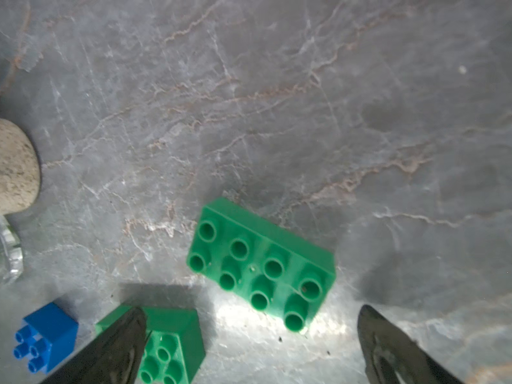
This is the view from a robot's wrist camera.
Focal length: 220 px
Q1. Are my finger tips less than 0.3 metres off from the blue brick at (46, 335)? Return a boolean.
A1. True

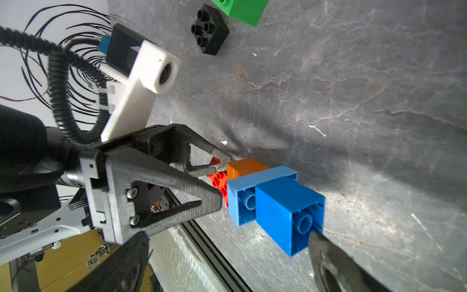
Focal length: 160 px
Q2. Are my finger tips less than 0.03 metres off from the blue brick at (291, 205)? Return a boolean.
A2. False

